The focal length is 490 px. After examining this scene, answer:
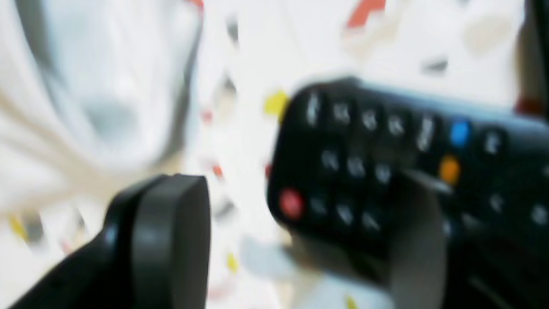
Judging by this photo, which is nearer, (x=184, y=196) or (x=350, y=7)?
(x=184, y=196)

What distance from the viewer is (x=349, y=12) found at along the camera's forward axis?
6.92 inches

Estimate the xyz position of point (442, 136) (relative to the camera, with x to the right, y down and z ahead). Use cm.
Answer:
(4.7, -0.5, 13.8)

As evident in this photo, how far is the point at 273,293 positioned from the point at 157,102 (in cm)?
8.6

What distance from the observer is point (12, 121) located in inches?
8.79

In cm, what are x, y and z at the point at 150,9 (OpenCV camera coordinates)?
(-4.8, -5.6, 20.5)

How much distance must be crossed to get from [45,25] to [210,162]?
0.10m

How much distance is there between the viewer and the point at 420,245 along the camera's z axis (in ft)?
0.30

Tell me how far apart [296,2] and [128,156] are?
0.285 ft

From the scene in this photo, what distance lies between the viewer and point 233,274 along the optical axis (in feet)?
0.59

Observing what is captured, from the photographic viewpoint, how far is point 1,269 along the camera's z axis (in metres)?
0.22

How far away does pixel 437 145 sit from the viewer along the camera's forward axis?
0.14 m

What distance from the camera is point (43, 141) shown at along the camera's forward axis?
21.6 cm

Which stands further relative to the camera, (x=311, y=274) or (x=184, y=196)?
(x=311, y=274)

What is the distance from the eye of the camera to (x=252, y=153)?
0.18m

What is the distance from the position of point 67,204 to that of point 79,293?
147mm

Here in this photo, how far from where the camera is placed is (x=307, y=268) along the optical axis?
0.558 feet

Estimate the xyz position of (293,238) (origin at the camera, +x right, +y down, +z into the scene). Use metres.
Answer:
(0.007, 0.030, 0.172)

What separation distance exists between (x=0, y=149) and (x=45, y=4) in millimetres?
66

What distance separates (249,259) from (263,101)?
2.27 inches
